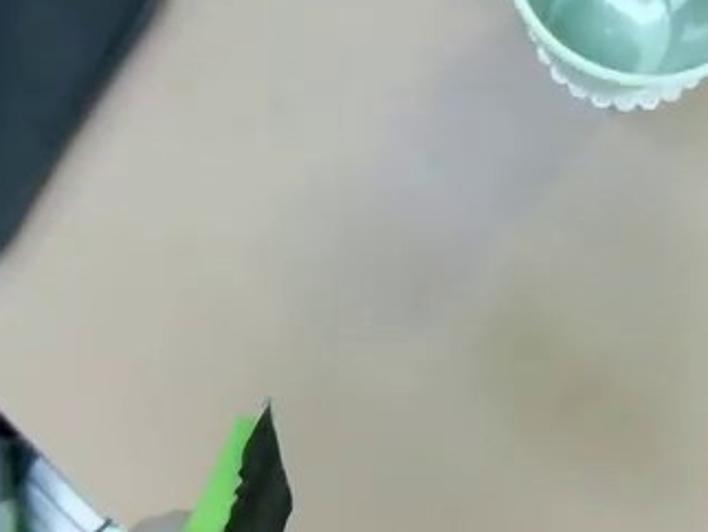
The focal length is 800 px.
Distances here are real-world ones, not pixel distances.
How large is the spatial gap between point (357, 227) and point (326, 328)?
0.183 feet

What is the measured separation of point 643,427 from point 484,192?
0.15 m

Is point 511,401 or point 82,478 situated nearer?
point 511,401

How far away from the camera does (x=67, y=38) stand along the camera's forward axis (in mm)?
431

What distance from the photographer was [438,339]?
40.4 centimetres

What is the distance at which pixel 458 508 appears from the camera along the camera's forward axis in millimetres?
414

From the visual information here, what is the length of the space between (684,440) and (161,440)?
29.0 cm

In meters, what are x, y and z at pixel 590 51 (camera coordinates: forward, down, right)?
(0.363, -0.104, 0.113)

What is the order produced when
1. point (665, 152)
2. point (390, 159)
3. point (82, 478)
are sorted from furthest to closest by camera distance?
point (82, 478), point (390, 159), point (665, 152)

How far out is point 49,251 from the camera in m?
0.45

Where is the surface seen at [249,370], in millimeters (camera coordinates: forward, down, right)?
(432, 57, -58)

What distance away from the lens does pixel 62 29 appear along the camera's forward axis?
1.414ft

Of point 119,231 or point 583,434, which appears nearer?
point 583,434

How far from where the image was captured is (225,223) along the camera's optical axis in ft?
1.39

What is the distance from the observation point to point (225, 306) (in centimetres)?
43.0

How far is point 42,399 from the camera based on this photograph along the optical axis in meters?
0.47

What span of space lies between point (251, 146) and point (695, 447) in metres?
0.28

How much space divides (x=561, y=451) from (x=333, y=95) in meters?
0.22

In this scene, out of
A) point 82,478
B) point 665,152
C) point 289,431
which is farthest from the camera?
point 82,478

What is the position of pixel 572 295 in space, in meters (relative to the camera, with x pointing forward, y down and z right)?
(0.385, 0.015, 0.108)

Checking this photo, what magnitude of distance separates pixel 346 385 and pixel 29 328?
201 millimetres

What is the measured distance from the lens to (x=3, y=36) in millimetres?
442

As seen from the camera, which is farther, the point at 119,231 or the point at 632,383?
the point at 119,231
